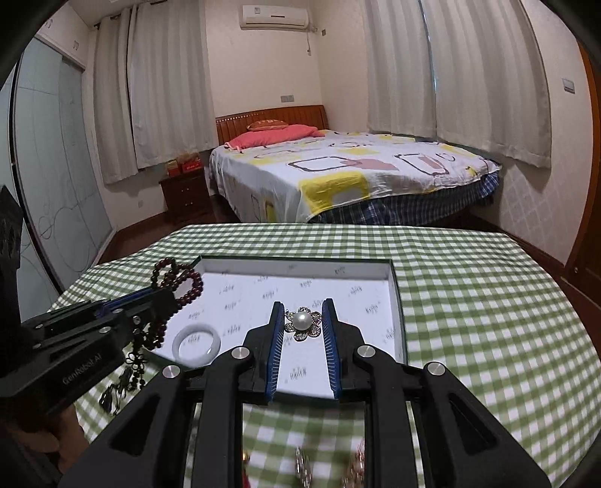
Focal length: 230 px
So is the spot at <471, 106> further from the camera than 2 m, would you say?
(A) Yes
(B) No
(B)

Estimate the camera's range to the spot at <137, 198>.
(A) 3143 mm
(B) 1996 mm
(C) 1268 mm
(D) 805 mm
(B)

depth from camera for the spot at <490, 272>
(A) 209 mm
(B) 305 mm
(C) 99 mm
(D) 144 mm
(B)

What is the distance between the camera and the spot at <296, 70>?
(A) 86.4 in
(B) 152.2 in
(A)

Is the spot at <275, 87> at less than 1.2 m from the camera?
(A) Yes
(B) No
(B)

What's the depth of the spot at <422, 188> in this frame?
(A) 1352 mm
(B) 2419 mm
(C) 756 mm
(C)

